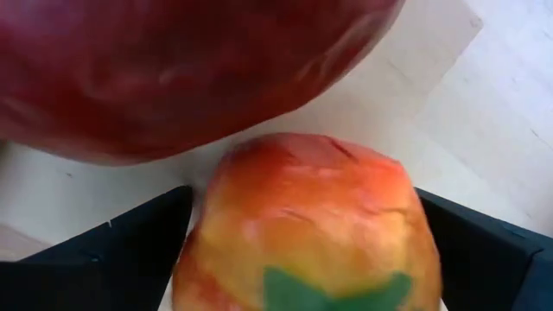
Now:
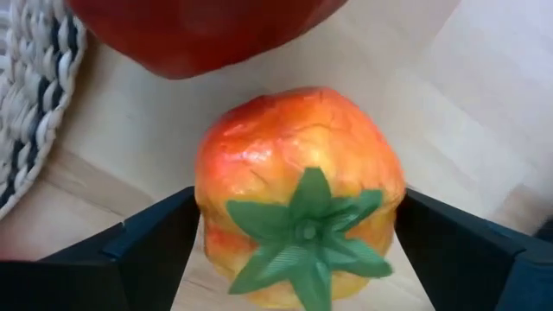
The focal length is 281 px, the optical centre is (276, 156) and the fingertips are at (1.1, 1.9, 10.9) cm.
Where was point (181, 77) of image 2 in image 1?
[123, 164]
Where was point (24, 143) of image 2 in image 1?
out of view
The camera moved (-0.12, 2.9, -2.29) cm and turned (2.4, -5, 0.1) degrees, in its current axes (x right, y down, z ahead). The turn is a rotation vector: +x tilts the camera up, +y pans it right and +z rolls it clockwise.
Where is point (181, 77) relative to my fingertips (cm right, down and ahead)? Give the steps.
Same point in image 1: (123, 164)
Lens distortion: small
Without the rotation = (123, 164) rotated by (-2.4, 5, -0.1) degrees = (153, 175)
Parallax in y = 175 - 77 = 98 px
Pixels from centre = 175 - 156 = 19 px
Depth = (focal length * move down - pixels from centre * move ahead) / parallax = (281 * 2.9 - 19 * (-2.29)) / 98 = (814.9 - (-43.51)) / 98 = 858.41 / 98 = 8.8 cm
Right of the camera = (x - centre x) * depth / focal length = (181 - 276) * 8.8 / 281 = -3.0 cm
Down from the camera = (y - centre y) * depth / focal length = (77 - 156) * 8.8 / 281 = -2.5 cm
Offset = (right, down, depth) - fingertips = (-3.0, -2.5, 8.8) - (1.1, 1.9, 10.9) = (-4.1, -4.4, -2.1) cm
Between the fingers? no
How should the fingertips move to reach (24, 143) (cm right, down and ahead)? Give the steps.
Same point in image 1: out of view, so can't triangulate
Depth by eye ≈ 12.6 cm
Right of the camera = (x - centre x) * depth / focal length = (24 - 276) * 12.6 / 281 = -11.3 cm
Down from the camera = (y - centre y) * depth / focal length = (143 - 156) * 12.6 / 281 = -0.6 cm
Offset = (right, down, depth) - fingertips = (-11.3, -0.6, 12.6) - (1.1, 1.9, 10.9) = (-12.4, -2.5, 1.7) cm
Between the fingers? no
